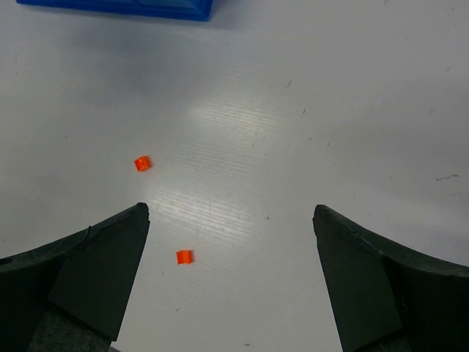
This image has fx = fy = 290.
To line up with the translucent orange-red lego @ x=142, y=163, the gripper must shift left.
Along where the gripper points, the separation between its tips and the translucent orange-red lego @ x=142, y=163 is 16.7 centimeters.
